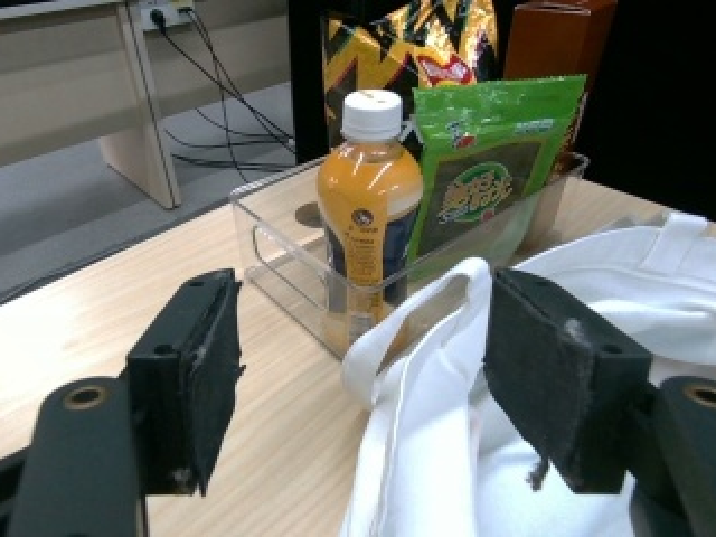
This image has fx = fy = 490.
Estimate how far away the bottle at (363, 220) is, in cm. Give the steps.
Actual span: about 5.0 cm
Edges: (323, 220), (415, 220)
Span in pixels = 415 - 323 = 92 px
Distance = focal length * actual span / span in pixels = 490 * 5.0 / 92 = 26.6 cm
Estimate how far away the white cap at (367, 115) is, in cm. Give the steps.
Actual span: about 2.9 cm
Edges: (343, 115), (401, 115)
Span in pixels = 401 - 343 = 58 px
Distance = focal length * actual span / span in pixels = 490 * 2.9 / 58 = 24.5 cm
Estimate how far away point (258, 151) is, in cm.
207.8
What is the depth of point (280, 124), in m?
2.138
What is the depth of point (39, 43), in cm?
124.7
